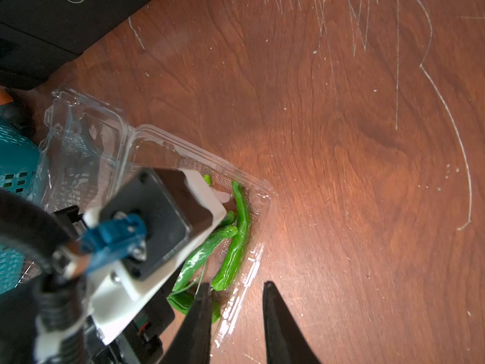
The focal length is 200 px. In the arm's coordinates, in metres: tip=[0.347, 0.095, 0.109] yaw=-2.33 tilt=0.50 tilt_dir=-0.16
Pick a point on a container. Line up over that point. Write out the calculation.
Container: pixel (96, 150)
Where the gripper would land: (275, 233)
Error right in the image ~ -0.218 m
Error up in the image ~ 0.073 m
Image right, in the arm's axes = (cos(yaw), sin(yaw)) = (cos(-2.33), sin(-2.33)) = (-0.688, -0.725)
Image up, in the arm's axes = (-sin(yaw), cos(yaw)) = (0.725, -0.688)
Move = error right * image right + error up * image up = -0.218 * (-0.688, -0.725) + 0.073 * (0.725, -0.688) = (0.203, 0.108) m
Goal = tip + move = (0.347, 0.095) + (0.203, 0.108) = (0.550, 0.203) m
Length of the move = sqrt(0.203**2 + 0.108**2) = 0.230 m
Lined up to begin with (within 0.02 m)? 0.230 >= 0.02, so no
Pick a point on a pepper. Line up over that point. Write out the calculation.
Pepper: pixel (228, 272)
Where the gripper would land: (275, 233)
Error right in the image ~ -0.044 m
Error up in the image ~ -0.038 m
Image right, in the arm's axes = (cos(yaw), sin(yaw)) = (cos(-2.33), sin(-2.33)) = (-0.688, -0.725)
Image up, in the arm's axes = (-sin(yaw), cos(yaw)) = (0.725, -0.688)
Move = error right * image right + error up * image up = -0.044 * (-0.688, -0.725) + (-0.038) * (0.725, -0.688) = (0.003, 0.058) m
Goal = tip + move = (0.347, 0.095) + (0.003, 0.058) = (0.350, 0.153) m
Length of the move = sqrt(0.003**2 + 0.058**2) = 0.058 m
Lined up to begin with (within 0.02 m)? 0.058 >= 0.02, so no
